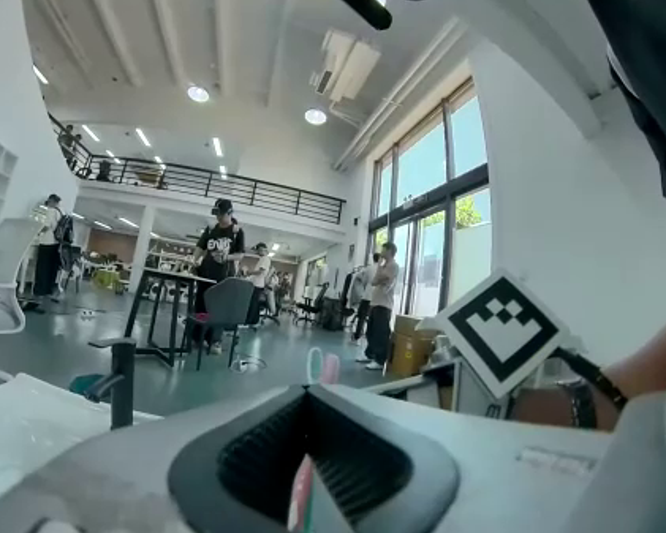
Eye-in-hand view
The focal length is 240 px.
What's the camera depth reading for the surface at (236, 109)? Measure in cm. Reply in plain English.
It's roughly 543 cm from the lens.
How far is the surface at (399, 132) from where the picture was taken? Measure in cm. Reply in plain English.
About 451 cm.
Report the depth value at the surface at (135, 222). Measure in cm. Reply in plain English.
The camera is 515 cm from the surface at (135, 222).
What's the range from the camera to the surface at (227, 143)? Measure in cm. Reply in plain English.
The camera is 564 cm from the surface at (227, 143).
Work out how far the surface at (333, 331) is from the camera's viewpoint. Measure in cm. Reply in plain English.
About 505 cm.
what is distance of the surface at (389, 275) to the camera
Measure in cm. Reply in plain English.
The depth is 288 cm.
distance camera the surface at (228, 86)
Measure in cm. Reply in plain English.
The camera is 484 cm from the surface at (228, 86).
